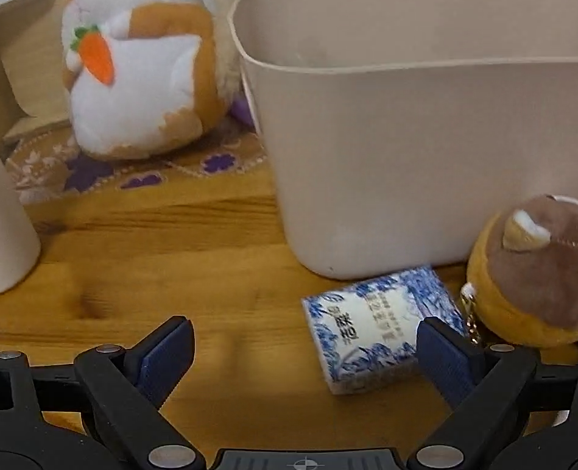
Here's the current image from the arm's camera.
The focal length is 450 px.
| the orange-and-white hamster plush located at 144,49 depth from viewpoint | 282 millimetres |
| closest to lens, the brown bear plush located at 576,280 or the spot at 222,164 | the brown bear plush located at 576,280 |
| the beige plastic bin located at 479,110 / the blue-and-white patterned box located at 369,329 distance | 100 millimetres |
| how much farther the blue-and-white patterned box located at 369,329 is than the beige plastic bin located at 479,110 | 33 millimetres |
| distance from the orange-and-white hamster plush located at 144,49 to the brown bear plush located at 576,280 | 286 millimetres |
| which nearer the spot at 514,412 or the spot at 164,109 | the spot at 514,412 |
